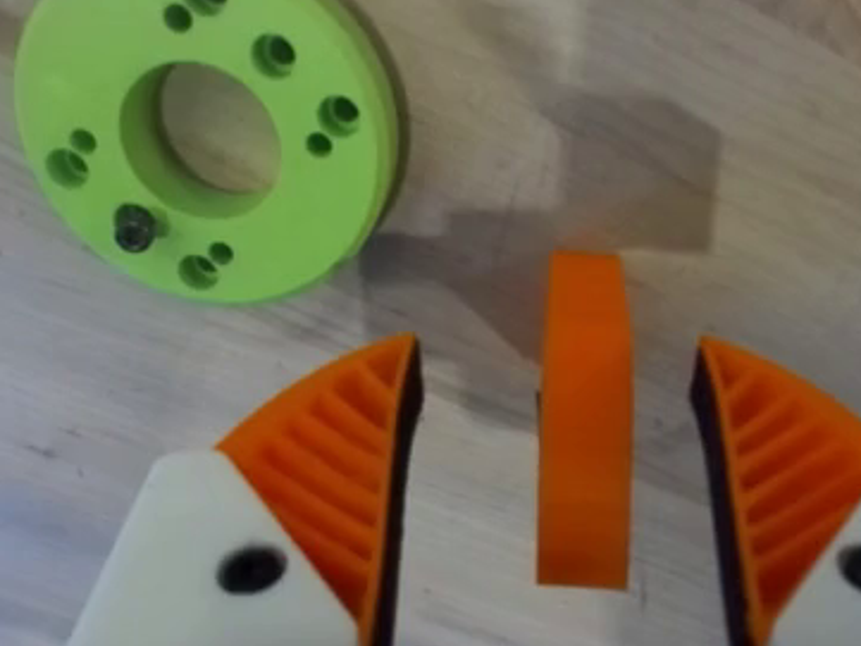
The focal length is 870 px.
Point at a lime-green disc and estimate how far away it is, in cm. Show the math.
Pixel: (165, 3)
Edges: (16, 113), (400, 128)
Size in pixels = √((400 − 16)² + (128 − 113)²) = 384 px
Physical size ≈ 9.1 cm
Distance from the camera = focal length × physical size ÷ size in pixels = 870 × 9.1 ÷ 384 = 20.6 cm
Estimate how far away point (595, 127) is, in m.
0.231
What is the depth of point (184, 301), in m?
0.255
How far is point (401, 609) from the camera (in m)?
0.313
